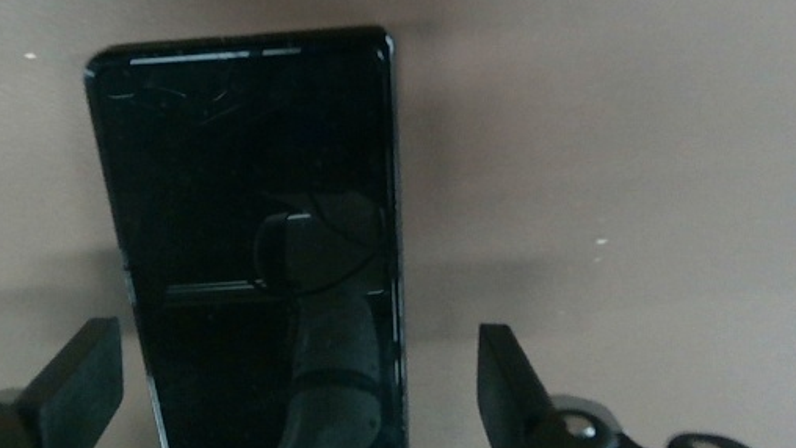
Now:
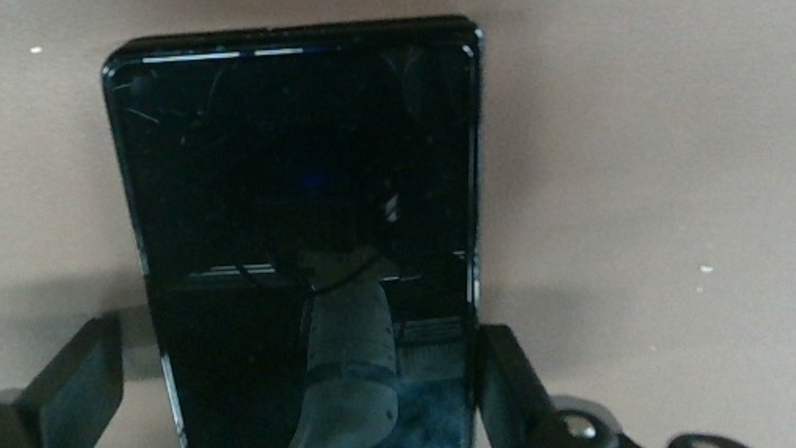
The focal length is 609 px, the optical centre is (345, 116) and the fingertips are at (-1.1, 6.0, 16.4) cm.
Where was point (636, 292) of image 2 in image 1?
[544, 262]
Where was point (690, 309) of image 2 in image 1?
[590, 277]
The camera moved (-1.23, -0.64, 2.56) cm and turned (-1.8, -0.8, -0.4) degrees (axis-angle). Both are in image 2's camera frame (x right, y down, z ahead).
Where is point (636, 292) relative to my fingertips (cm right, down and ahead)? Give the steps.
In image 1: (544, 262)
Lens distortion: small
With the camera's turn undone = (544, 262) rotated by (1.8, 0.8, 0.4) degrees = (551, 244)
Parallax in x = 551 - 636 = -85 px
Pixels from centre = 551 - 345 = 206 px
Depth = (focal length × move right - pixels from centre × move ahead) / parallax = (609 × (-1.23) - 206 × 2.56) / (-85) = (-749.07 - 527.36) / (-85) = -1276.43 / (-85) = 15.0 cm
Right of the camera = (x - centre x) × depth / focal length = (636 - 345) × 15.0 / 609 = 7.2 cm
Down from the camera = (y - centre y) × depth / focal length = (292 - 116) × 15.0 / 609 = 4.3 cm
From the fingertips = (right, down, depth) - fingertips = (7.2, 4.3, 15.0) - (-1.1, 6.0, 16.4) = (8.3, -1.7, -1.4) cm
Is that point where the fingertips would close? no
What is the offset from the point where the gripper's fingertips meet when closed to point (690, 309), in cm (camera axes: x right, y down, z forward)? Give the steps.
In image 1: (590, 277)
Lens distortion: small
With the camera's turn undone = (590, 277) rotated by (1.8, 0.8, 0.4) degrees = (597, 259)
Parallax in x = 597 - 690 = -93 px
Pixels from centre = 597 - 345 = 252 px
Depth = (focal length × move right - pixels from centre × move ahead) / parallax = (609 × (-1.23) - 252 × 2.56) / (-93) = (-749.07 - 645.12) / (-93) = -1394.19 / (-93) = 15.0 cm
Right of the camera = (x - centre x) × depth / focal length = (690 - 345) × 15.0 / 609 = 8.5 cm
Down from the camera = (y - centre y) × depth / focal length = (309 - 116) × 15.0 / 609 = 4.8 cm
From the fingertips = (right, down, depth) - fingertips = (8.5, 4.8, 15.0) - (-1.1, 6.0, 16.4) = (9.6, -1.2, -1.4) cm
Is that point where the fingertips would close? no
